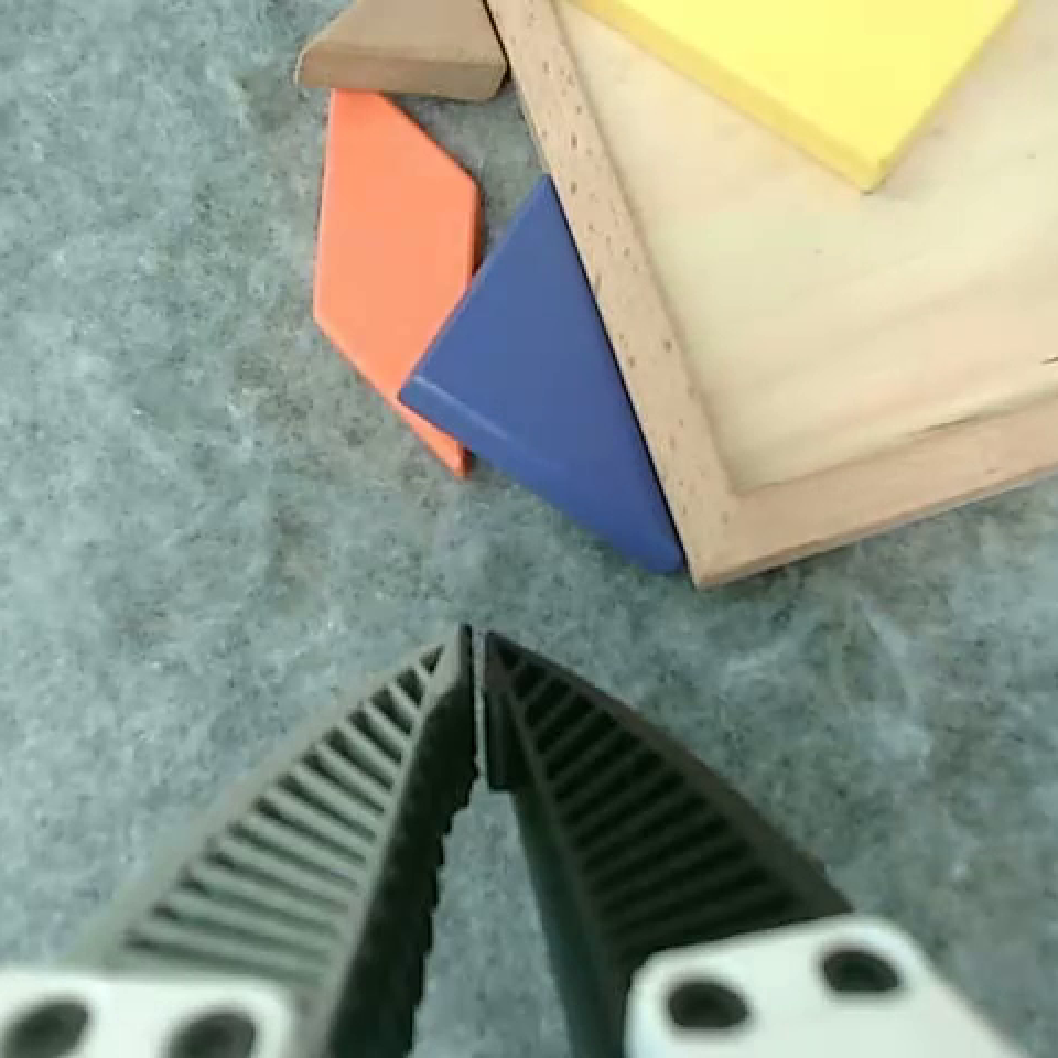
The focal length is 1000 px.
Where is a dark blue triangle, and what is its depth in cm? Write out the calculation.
Location: (534, 375)
Opposite edges: (448, 432), (618, 371)
Apparent size = sqrt((618 - 448)**2 + (432 - 371)**2) = 181 px
Physical size ~ 2.4 cm
Depth = focal length * physical size / apparent size = 1000 * 2.4 / 181 = 13.3 cm
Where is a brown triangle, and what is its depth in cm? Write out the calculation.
Location: (408, 42)
Opposite edges: (305, 50), (501, 50)
Apparent size = 501 - 305 = 196 px
Physical size ~ 2.9 cm
Depth = focal length * physical size / apparent size = 1000 * 2.9 / 196 = 14.8 cm
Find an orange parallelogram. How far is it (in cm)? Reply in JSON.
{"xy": [395, 265], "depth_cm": 14.8}
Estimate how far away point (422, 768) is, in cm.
10.0
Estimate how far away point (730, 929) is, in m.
0.082
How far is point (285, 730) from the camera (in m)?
0.137
